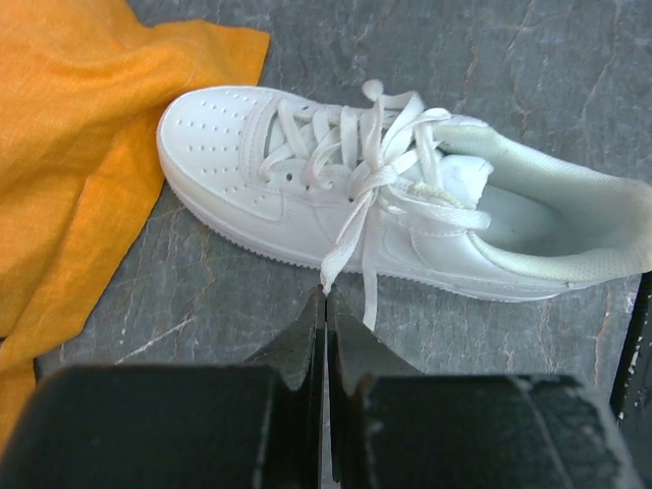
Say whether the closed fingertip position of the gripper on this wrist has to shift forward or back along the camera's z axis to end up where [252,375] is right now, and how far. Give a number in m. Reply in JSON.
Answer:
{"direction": "back", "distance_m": 0.115}

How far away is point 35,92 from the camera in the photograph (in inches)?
8.26

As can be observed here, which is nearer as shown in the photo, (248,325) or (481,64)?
(248,325)

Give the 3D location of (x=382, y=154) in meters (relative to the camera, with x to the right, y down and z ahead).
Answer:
(0.024, -0.044, 0.193)

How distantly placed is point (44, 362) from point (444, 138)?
0.958 ft

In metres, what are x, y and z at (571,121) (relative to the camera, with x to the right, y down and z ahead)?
(0.181, -0.094, 0.301)

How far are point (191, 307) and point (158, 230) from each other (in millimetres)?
59

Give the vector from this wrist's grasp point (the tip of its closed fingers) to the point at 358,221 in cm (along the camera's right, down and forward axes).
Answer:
(1.3, -2.9, 2.0)

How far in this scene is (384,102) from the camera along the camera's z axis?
20.2cm

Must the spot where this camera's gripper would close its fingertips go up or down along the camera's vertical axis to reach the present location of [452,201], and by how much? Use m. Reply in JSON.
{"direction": "up", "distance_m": 0.038}

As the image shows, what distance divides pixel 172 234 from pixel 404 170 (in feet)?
0.585

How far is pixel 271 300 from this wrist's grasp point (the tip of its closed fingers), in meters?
0.137

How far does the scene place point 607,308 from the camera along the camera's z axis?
0.283m

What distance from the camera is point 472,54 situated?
306 mm

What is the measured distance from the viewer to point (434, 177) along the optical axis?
0.599 feet

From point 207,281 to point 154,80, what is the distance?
0.433 ft

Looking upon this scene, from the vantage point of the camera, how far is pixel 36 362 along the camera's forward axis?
0.269 m

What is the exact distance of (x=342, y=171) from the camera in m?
0.199

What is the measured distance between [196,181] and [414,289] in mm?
161

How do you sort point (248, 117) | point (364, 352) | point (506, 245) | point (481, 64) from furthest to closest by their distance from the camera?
point (481, 64), point (506, 245), point (248, 117), point (364, 352)

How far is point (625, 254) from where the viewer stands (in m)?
0.180

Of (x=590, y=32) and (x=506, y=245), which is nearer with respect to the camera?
(x=506, y=245)

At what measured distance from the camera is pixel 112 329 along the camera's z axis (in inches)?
10.79

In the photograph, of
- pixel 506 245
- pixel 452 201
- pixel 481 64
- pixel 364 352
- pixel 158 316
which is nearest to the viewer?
pixel 364 352

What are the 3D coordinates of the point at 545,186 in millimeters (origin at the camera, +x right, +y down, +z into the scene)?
(114, -31, 212)

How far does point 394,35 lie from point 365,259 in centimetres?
19.2

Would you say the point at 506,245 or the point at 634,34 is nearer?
the point at 506,245
